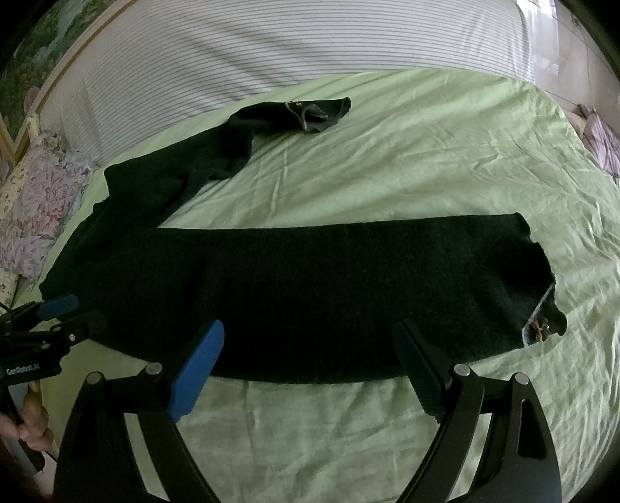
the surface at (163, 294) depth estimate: 17 centimetres
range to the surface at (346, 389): 12 centimetres
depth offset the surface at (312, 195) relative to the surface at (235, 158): -5 centimetres
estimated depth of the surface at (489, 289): 12 centimetres
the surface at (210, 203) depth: 25 centimetres
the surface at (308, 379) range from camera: 12 centimetres
